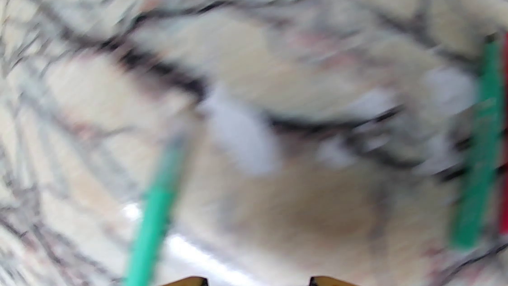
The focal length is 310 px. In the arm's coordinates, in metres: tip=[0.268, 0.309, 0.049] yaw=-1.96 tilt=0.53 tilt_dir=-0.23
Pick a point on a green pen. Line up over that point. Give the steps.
Green pen: pixel (489, 121)
Spot straight below the gripper: (275, 223)
Error right in the image ≈ 0.112 m
Error up in the image ≈ 0.048 m
Image right, in the arm's axes = (cos(yaw), sin(yaw)) = (cos(-1.96), sin(-1.96)) = (-0.379, -0.925)
Image up, in the arm's axes = (-sin(yaw), cos(yaw)) = (0.925, -0.379)
Move = error right * image right + error up * image up = 0.112 * (-0.379, -0.925) + 0.048 * (0.925, -0.379) = (0.002, -0.122) m
New position = tip + move = (0.268, 0.309) + (0.002, -0.122) = (0.270, 0.187) m
Length of the move = sqrt(0.002^2 + (-0.122)^2) = 0.122 m
Lined up already (within 0.02 m)? 0.122 >= 0.02, so no
